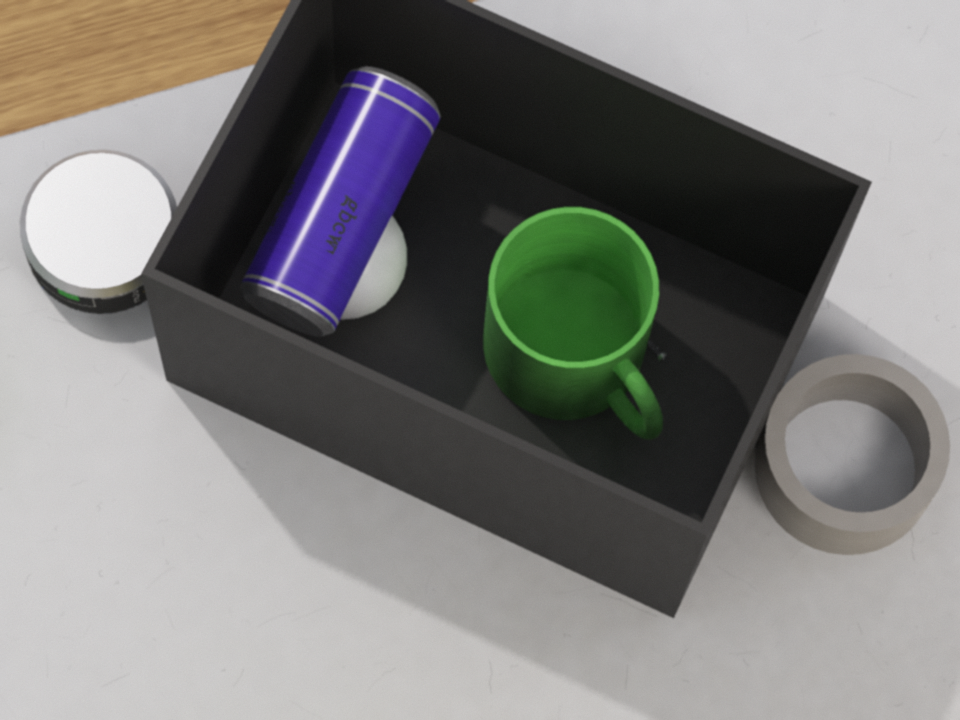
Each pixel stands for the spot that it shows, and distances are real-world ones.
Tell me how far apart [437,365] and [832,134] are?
259 mm

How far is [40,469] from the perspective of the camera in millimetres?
1565

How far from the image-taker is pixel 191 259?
4.887 ft

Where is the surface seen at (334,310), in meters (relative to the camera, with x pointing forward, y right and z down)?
(1.489, -0.074, -0.025)

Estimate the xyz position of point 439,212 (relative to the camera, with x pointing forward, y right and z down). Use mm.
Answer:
(1614, -22, -81)

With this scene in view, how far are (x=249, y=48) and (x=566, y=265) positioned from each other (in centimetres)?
109.5

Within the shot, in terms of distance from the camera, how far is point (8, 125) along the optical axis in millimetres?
2601

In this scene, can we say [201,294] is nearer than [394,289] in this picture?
Yes

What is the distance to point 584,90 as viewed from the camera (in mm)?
1493

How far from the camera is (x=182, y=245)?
4.781 ft

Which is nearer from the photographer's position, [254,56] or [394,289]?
[394,289]

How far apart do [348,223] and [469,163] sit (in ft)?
0.507

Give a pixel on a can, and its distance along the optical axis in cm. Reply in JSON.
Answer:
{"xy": [340, 201], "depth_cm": 148.7}

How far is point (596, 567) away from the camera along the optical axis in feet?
5.013

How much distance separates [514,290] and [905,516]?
0.801ft

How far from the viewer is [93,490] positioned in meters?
1.563

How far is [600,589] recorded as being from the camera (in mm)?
1554

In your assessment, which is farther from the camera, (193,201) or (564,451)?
(564,451)
